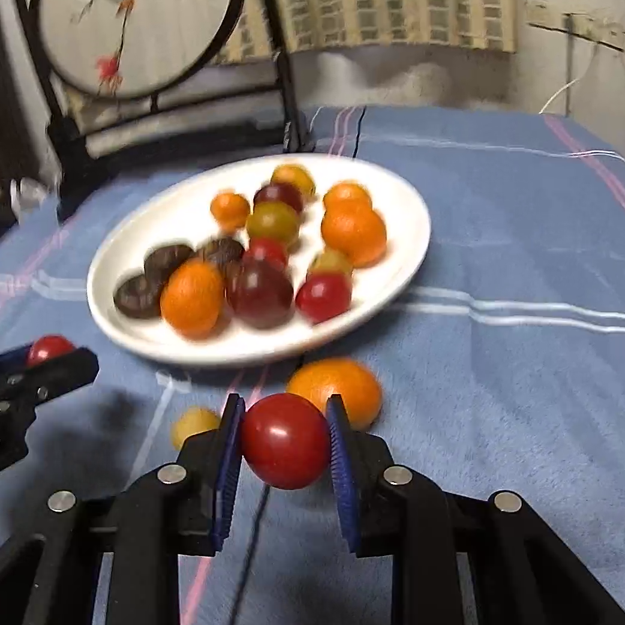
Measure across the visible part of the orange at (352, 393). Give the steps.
Real span ≈ 3.9 cm
Edges: (302, 368), (380, 407)
Apparent span = √((380 - 302)² + (407 - 368)²) = 87 px
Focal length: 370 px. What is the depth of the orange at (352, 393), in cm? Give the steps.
Depth = focal length × real span / apparent span = 370 × 3.9 / 87 = 16.6 cm
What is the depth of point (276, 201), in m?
0.280
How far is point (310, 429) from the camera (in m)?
0.105
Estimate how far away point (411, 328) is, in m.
0.206
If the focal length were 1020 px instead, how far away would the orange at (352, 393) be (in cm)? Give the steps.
Depth = focal length × real span / apparent span = 1020 × 3.9 / 87 = 45.7 cm
